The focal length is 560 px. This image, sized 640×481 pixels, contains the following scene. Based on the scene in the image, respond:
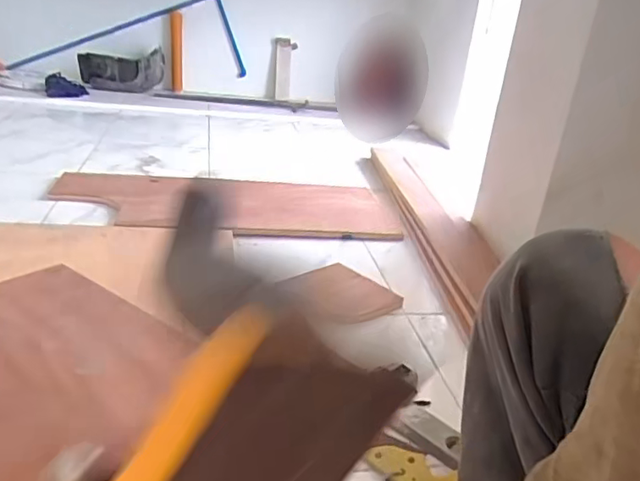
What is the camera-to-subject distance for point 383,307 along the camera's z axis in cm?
115.3

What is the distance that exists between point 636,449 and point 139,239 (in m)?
1.136

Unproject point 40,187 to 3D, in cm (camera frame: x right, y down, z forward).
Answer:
(-73.4, -13.9, 146.8)

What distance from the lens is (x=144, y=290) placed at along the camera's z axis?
41.03 inches

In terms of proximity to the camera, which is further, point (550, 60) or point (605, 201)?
point (550, 60)

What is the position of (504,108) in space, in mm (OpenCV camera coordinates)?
(533, -379, 1613)

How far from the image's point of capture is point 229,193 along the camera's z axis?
4.834 feet

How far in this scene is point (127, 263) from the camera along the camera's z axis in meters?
1.133

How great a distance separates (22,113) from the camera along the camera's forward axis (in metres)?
2.240

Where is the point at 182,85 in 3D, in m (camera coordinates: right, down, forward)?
(-0.639, -0.721, 2.598)

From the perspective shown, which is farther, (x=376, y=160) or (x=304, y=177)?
(x=304, y=177)

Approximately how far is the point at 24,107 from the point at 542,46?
191.1 cm

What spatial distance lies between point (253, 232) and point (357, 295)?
365 mm

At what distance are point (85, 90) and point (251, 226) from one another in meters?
1.325

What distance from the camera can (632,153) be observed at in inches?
50.06

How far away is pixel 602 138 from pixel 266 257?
80.7 centimetres

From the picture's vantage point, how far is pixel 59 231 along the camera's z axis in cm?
124.0

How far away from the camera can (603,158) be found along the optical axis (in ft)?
4.142

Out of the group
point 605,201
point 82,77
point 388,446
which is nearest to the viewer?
point 388,446

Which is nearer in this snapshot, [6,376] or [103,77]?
[6,376]

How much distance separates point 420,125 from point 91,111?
144.3cm

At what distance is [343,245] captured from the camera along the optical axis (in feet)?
4.654

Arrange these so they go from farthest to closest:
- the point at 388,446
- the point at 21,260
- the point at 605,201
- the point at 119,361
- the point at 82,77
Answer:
the point at 82,77, the point at 605,201, the point at 21,260, the point at 119,361, the point at 388,446
